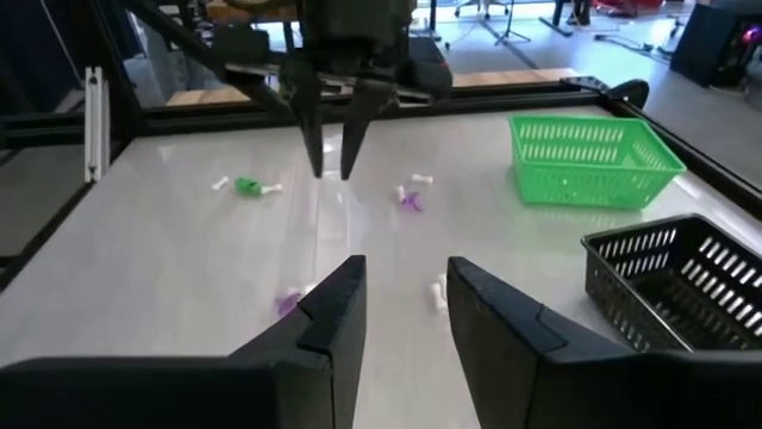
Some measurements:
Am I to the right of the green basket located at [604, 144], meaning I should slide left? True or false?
false
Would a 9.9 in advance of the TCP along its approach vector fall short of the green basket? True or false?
true
